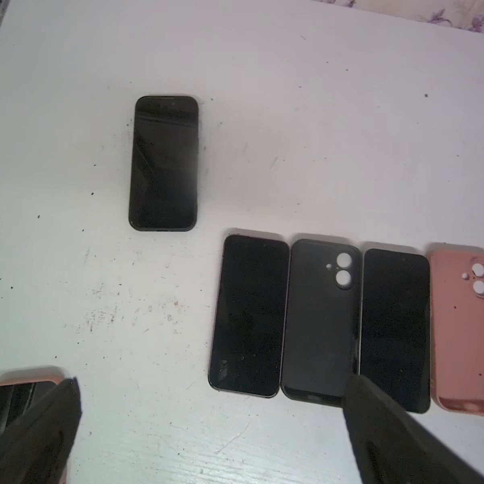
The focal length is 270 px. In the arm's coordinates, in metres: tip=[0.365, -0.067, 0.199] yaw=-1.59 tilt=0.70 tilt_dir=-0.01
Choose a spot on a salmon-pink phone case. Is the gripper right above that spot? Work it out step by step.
Salmon-pink phone case: pixel (470, 330)
Spot straight below the gripper: (212, 338)
Error right in the picture ≈ 0.270 m
Error up in the picture ≈ 0.005 m
Picture right, in the arm's axes = (cos(yaw), sin(yaw)) = (cos(-1.59), sin(-1.59)) = (-0.019, -1.000)
Picture up, in the arm's axes = (-sin(yaw), cos(yaw)) = (1.000, -0.019)
Move = error right × picture right + error up × picture up = 0.270 × (-0.019, -1.000) + 0.005 × (1.000, -0.019) = (0.000, -0.270) m
Target = tip + move = (0.365, -0.067) + (0.000, -0.270) = (0.365, -0.337) m
Length of the move = √(0.000² + (-0.270)²) = 0.270 m
Lined up (within 0.02 m)? 0.270 ≥ 0.02, so no
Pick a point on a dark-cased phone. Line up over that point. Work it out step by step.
Dark-cased phone: pixel (163, 172)
Spot straight below the gripper: (212, 338)
Error right in the picture ≈ -0.053 m
Error up in the picture ≈ 0.166 m
Picture right, in the arm's axes = (cos(yaw), sin(yaw)) = (cos(-1.59), sin(-1.59)) = (-0.019, -1.000)
Picture up, in the arm's axes = (-sin(yaw), cos(yaw)) = (1.000, -0.019)
Move = error right × picture right + error up × picture up = -0.053 × (-0.019, -1.000) + 0.166 × (1.000, -0.019) = (0.167, 0.050) m
Target = tip + move = (0.365, -0.067) + (0.167, 0.050) = (0.532, -0.017) m
Length of the move = √(0.167² + 0.050²) = 0.174 m
Already lined up (within 0.02 m)? 0.174 ≥ 0.02, so no
